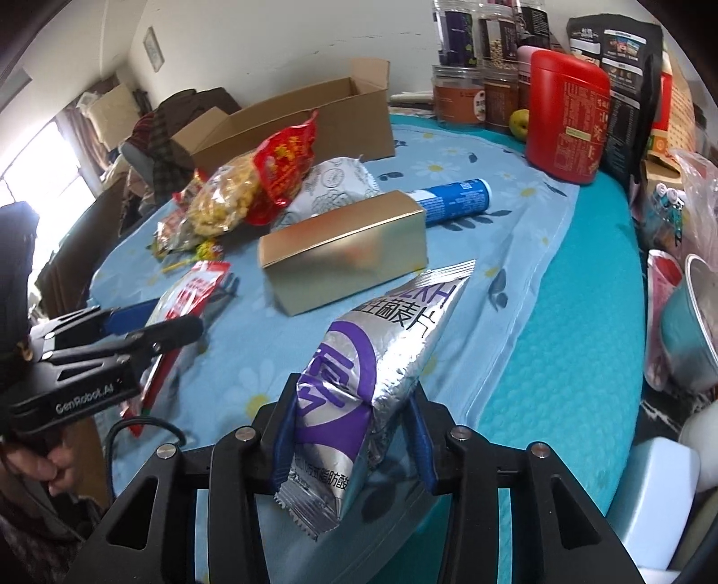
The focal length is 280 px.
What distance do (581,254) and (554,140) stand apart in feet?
0.496

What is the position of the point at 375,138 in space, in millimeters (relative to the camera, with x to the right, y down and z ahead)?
(25, -195, 277)

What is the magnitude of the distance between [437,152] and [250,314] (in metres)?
0.283

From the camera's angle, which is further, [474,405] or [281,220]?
[281,220]

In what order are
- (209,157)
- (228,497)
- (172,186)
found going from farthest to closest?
1. (172,186)
2. (209,157)
3. (228,497)

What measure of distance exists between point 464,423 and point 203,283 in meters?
0.181

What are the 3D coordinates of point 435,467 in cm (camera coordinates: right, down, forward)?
(2.2, 4.4, 6.4)

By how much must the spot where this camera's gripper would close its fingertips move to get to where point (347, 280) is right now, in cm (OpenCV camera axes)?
(-0.5, -5.3, 4.0)

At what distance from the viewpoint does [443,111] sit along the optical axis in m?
0.339

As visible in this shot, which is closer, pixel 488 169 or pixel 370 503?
pixel 370 503

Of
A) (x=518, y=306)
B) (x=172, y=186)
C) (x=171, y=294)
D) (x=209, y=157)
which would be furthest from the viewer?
(x=172, y=186)

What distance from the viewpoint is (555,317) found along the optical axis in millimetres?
134

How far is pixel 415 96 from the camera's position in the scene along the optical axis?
0.463m

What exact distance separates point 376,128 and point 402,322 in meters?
0.266

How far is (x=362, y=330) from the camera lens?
0.105m

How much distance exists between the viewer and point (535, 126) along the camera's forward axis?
214 millimetres

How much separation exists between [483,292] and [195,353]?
198mm

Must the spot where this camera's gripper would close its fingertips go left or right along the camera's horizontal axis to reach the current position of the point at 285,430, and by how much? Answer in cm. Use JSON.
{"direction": "left", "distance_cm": 2.3}

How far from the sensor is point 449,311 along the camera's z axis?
4.04 inches

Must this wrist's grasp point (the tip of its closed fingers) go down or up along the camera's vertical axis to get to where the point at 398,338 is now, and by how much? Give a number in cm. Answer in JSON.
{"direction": "up", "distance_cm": 2.5}

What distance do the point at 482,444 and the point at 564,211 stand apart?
0.230 metres

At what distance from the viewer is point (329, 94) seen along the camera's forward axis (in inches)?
15.53

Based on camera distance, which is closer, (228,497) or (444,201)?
(228,497)

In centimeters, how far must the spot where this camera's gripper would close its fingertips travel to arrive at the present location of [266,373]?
6.0

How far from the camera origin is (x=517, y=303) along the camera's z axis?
139mm

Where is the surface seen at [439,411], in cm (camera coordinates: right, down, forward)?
(2.9, 3.6, 8.7)

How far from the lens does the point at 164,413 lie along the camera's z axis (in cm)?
15.0
